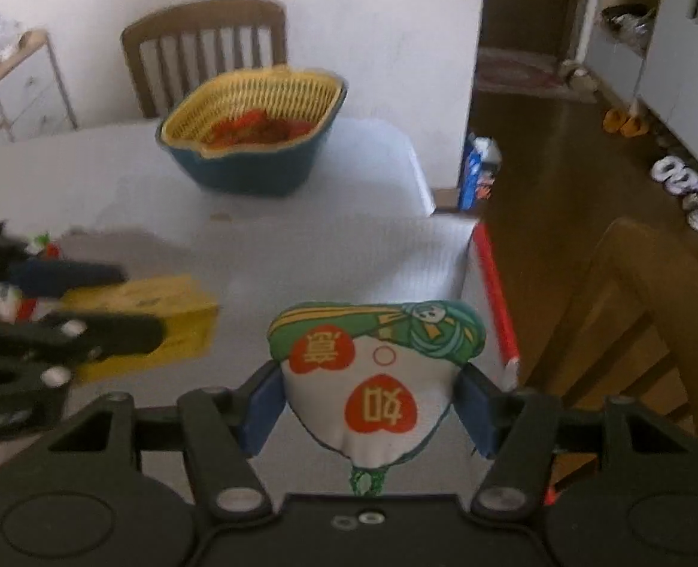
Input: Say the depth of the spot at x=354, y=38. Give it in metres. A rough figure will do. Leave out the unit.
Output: 1.10
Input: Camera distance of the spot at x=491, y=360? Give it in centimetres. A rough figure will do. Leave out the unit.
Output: 22
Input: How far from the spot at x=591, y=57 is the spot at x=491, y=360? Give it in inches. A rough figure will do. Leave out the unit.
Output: 117
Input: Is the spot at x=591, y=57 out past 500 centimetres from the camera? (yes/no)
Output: No
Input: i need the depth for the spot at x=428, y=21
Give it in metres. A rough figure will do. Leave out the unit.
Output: 1.06
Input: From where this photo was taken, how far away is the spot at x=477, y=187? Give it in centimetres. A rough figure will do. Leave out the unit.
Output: 150
